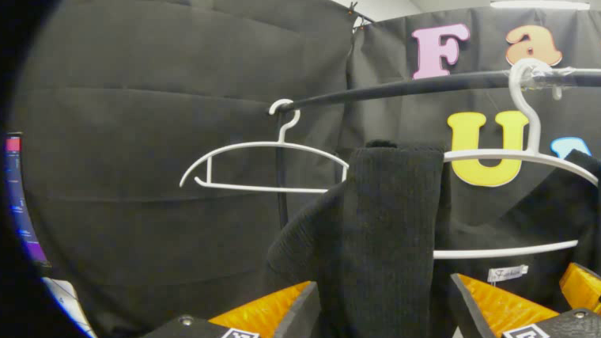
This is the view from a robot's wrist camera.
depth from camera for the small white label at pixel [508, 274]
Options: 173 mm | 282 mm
173 mm
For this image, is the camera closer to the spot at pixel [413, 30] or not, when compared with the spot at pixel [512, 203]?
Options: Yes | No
No
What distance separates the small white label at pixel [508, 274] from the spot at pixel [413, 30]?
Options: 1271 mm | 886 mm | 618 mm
1271 mm
